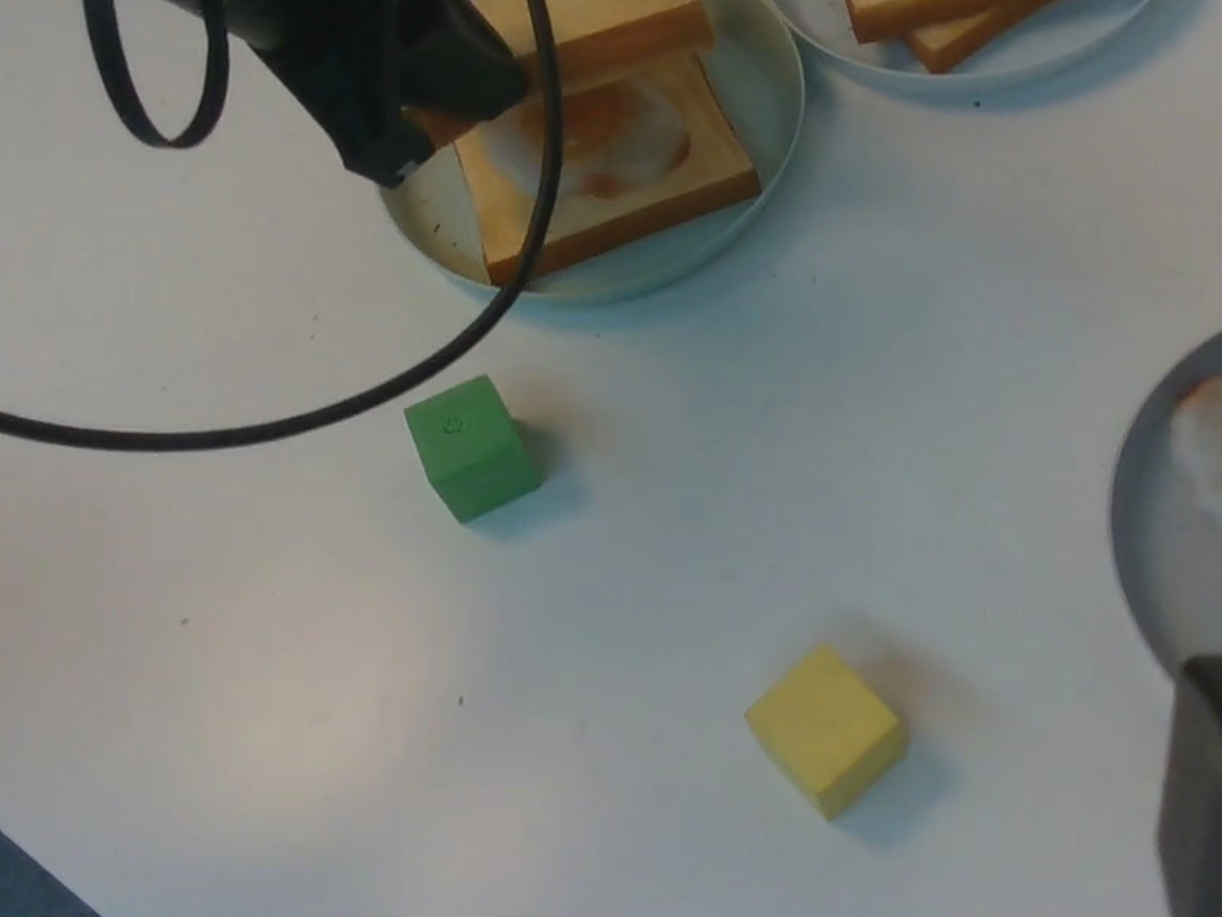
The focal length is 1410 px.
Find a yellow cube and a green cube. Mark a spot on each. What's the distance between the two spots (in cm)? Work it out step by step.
Yellow cube: at (825, 724), depth ≈ 43.4 cm
Green cube: at (480, 463), depth ≈ 50.7 cm
Difference in the image plane ≈ 14.2 cm
Depth difference = 50.7 − 43.4 = 7.3 cm
Total distance = √(difference in the image plane² + depth difference²) = √(14.2² + 7.3²) = 16.0 cm
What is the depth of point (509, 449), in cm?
50.7
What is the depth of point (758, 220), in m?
0.582
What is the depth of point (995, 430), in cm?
51.4
